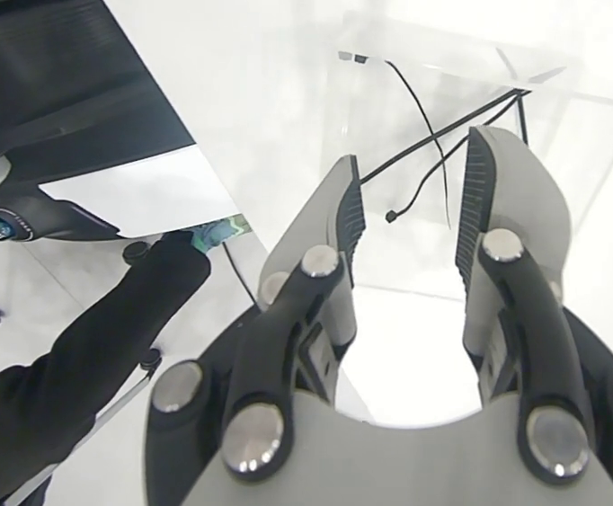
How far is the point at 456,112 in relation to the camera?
0.479 feet

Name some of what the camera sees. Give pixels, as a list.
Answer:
- clear acrylic stand (576,131)
- thin black zip tie (421,110)

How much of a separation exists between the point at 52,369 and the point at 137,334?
0.12 metres

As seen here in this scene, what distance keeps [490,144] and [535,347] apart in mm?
56

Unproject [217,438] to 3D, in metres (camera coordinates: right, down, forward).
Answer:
(-0.012, 0.028, 0.080)

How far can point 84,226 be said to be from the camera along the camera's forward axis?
732mm

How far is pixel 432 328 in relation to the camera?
23.6 centimetres

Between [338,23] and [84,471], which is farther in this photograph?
[84,471]

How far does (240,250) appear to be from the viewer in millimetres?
1189

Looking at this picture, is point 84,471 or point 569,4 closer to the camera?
point 569,4

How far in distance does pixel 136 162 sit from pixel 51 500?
2304 mm

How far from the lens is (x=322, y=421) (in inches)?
2.75

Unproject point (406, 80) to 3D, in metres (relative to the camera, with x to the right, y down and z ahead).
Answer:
(0.038, -0.066, 0.142)

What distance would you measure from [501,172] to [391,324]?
15.9 centimetres

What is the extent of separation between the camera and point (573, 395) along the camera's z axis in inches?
2.41

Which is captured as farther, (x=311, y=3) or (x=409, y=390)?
(x=409, y=390)

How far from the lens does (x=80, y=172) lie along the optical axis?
2.087ft

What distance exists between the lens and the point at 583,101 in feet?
0.42
